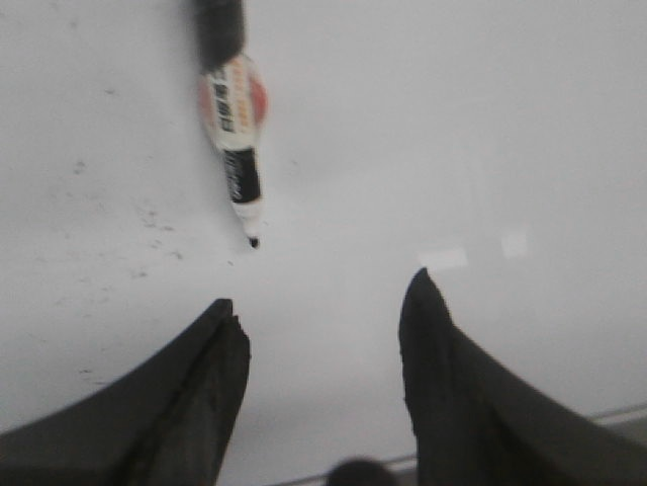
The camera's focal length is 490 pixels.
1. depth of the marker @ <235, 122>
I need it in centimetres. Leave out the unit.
20.8
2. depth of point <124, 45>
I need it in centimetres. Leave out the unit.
21.1
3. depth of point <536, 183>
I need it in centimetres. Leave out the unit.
27.1
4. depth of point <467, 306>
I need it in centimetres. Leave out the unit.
31.2
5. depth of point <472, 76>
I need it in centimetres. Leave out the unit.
23.5
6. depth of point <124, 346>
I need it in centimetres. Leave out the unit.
29.6
